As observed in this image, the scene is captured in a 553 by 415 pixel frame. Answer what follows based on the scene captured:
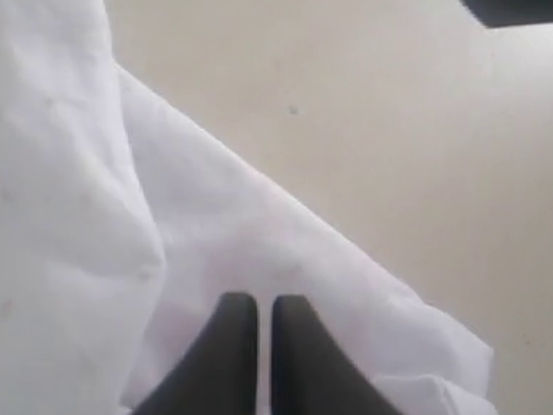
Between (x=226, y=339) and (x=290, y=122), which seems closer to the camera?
(x=226, y=339)

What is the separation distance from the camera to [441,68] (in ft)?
1.358

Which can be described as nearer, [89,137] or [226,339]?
[226,339]

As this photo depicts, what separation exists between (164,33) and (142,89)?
0.139ft

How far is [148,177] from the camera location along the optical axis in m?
0.303

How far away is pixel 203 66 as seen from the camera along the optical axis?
34.5cm

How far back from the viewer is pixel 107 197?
21.1cm

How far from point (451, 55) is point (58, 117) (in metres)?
0.277

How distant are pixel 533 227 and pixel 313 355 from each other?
0.330 m

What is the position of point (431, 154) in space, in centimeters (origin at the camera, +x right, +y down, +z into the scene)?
(8.5, -2.9, 38.4)

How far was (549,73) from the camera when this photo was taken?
45.2cm

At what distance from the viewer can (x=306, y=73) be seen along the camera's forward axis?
0.371 m

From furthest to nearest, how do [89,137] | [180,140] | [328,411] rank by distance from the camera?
[180,140] > [89,137] > [328,411]

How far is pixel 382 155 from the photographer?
370 mm

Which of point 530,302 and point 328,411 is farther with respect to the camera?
point 530,302

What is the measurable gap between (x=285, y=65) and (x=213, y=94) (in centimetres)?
4.7

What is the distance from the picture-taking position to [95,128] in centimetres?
21.8

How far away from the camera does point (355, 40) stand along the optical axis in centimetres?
39.5

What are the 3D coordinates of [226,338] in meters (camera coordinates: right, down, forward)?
(-0.007, 0.018, 0.098)

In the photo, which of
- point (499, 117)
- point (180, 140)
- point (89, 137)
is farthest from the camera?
point (499, 117)

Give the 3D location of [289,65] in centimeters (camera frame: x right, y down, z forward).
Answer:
(0.7, -7.5, 36.8)

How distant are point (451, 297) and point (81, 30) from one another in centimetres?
21.8

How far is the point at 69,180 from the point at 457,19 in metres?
0.306
